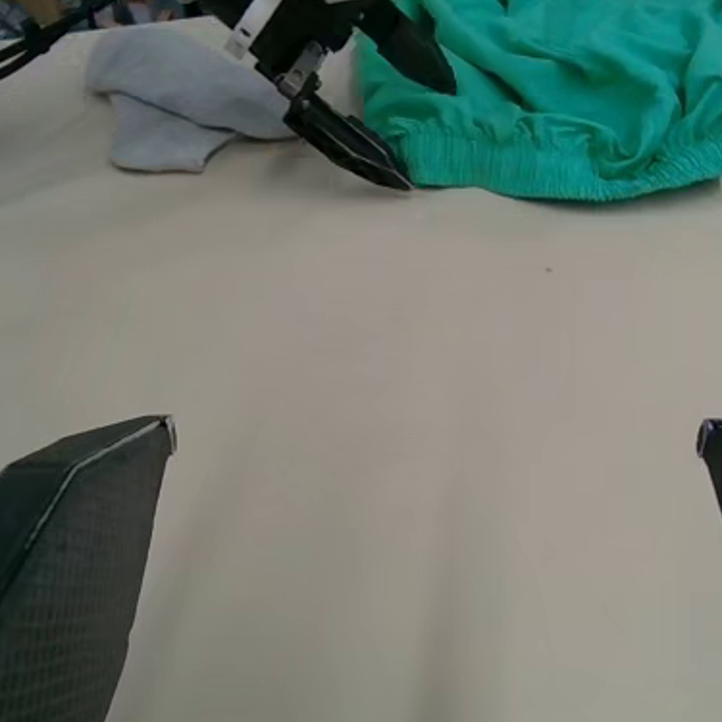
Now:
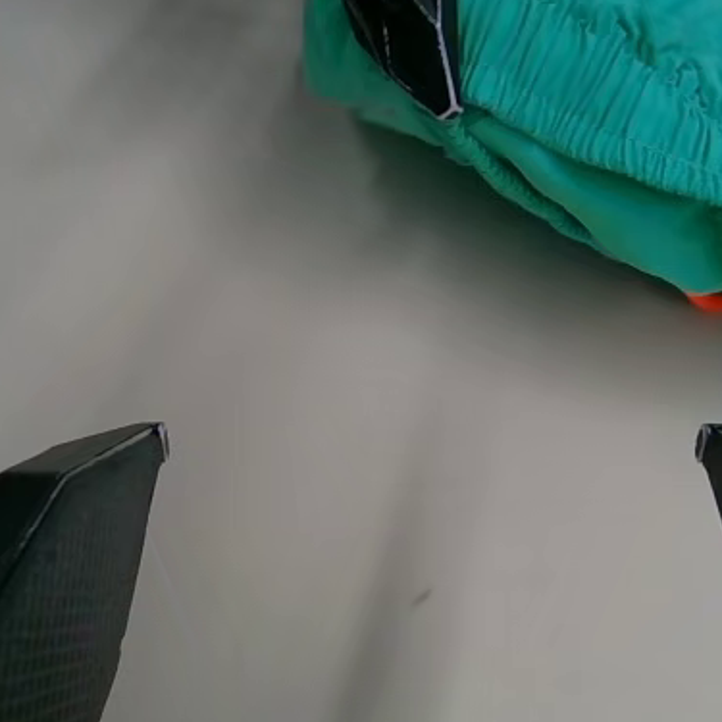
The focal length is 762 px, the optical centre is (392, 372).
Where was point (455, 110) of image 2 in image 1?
moved
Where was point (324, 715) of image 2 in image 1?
out of view
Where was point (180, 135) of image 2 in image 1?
hidden
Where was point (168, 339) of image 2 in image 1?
[154, 664]
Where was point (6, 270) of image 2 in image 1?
hidden
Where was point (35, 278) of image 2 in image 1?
hidden
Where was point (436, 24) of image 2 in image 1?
moved
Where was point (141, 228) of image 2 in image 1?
hidden
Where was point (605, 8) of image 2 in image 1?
moved
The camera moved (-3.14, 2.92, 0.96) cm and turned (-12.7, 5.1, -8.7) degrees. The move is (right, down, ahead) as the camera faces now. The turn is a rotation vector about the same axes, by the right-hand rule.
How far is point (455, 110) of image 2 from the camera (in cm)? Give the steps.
In image 1: it moved, so can't triangulate
Estimated depth ≈ 18.0 cm
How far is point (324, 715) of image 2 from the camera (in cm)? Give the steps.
In image 1: out of view, so can't triangulate
Estimated depth ≈ 15.2 cm
